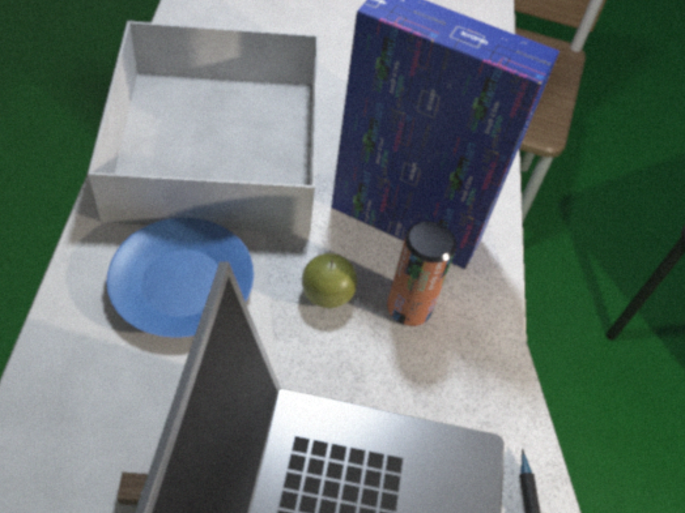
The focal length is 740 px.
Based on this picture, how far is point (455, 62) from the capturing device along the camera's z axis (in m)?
0.690

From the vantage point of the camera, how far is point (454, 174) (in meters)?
0.794

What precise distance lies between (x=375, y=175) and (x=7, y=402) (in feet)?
1.518

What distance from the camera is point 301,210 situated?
873 millimetres

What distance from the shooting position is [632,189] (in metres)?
2.312

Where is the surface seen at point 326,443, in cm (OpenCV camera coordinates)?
(-1.6, 18.8, 74.1)

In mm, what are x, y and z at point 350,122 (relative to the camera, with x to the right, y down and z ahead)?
(9, -147, 810)

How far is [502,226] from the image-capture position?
3.106 feet

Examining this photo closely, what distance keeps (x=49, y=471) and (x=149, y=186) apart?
32.2 cm

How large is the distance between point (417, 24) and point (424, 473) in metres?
0.435

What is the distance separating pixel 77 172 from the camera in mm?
2141

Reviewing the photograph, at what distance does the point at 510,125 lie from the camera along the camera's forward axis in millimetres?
713

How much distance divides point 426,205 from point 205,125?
0.337m

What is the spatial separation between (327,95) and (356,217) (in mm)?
226

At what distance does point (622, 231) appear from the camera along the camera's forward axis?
2208mm

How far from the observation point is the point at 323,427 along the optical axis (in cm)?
75.2

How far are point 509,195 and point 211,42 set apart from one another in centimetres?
44.9

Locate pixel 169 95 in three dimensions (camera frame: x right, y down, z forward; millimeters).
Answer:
(-239, -222, 1023)
